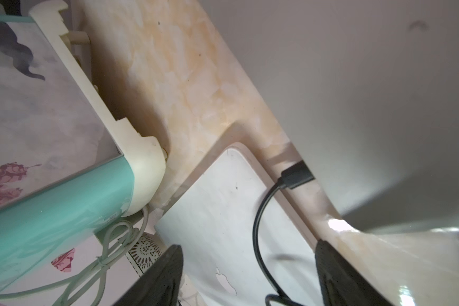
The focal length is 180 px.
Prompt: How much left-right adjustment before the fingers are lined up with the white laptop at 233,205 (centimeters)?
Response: 1.2 cm to the left

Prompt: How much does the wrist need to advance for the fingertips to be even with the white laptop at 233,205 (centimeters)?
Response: about 4.2 cm

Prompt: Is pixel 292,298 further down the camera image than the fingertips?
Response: yes

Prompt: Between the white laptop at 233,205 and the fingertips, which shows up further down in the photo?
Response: the fingertips

